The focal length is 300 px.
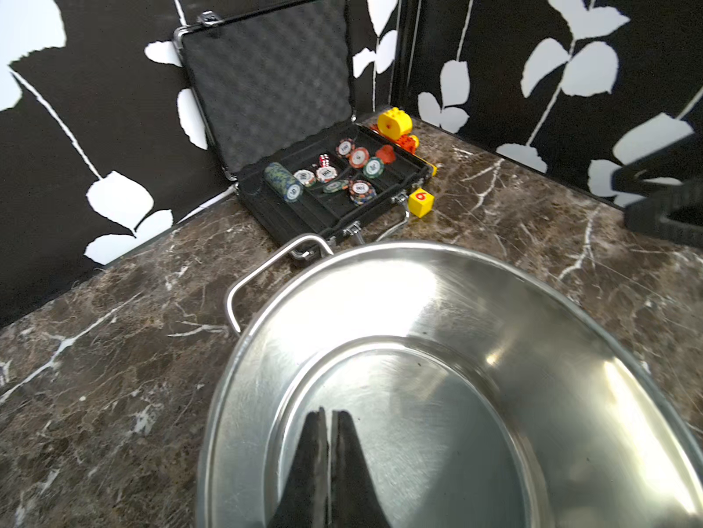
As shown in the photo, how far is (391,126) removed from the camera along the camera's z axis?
0.569 metres

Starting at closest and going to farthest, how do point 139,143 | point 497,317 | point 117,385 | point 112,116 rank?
point 497,317 → point 117,385 → point 112,116 → point 139,143

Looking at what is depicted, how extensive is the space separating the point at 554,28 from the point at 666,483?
60.7cm

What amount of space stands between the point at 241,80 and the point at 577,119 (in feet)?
1.922

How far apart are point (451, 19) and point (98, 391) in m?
0.827

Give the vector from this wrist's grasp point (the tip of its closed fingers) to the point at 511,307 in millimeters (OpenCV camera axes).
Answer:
(134, -16, 152)

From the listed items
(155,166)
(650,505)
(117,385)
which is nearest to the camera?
(650,505)

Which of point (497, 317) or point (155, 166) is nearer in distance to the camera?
point (497, 317)

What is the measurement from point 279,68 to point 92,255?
0.405 meters

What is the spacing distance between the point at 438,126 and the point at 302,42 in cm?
40.1

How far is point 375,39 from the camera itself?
62.4 cm

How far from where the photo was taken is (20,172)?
0.326m

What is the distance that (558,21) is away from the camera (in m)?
0.502

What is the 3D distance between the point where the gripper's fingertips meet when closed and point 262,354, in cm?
14.0

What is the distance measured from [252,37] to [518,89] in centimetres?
49.9

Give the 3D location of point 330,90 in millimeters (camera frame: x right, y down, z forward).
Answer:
(-41, -303, 542)

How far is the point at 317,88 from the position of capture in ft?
1.715

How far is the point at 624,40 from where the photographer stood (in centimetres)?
46.7

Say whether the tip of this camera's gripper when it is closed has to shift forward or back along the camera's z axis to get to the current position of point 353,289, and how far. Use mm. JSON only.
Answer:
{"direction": "forward", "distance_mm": 181}

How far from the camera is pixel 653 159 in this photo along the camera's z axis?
0.241 m

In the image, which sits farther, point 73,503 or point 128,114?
point 128,114

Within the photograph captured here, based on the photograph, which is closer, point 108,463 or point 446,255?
point 446,255

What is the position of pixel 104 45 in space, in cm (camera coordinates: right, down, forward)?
(-29.6, -24.4, 32.5)

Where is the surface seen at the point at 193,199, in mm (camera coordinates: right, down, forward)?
(-285, -108, 508)

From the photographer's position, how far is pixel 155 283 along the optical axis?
1.339ft

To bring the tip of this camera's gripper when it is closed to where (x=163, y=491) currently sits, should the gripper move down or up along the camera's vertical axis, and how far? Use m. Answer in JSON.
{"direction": "down", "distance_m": 0.158}

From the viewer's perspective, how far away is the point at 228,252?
1.449ft
